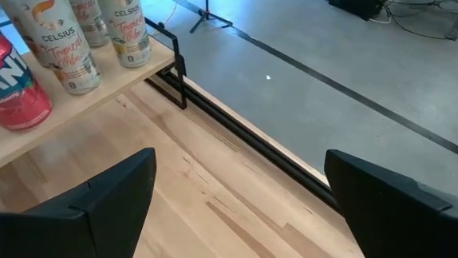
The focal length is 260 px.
(1) Which way is the red can at column 0, row 85 from the fingertips, left or right, and how far? (Unit: cm) Roughly is fine.
Solution: 25 cm to the left
(2) Quick check: fingertips to the red can at column 0, row 85, along the approach axis, how far? (Unit: cm) Roughly is fine.
Solution: 17 cm
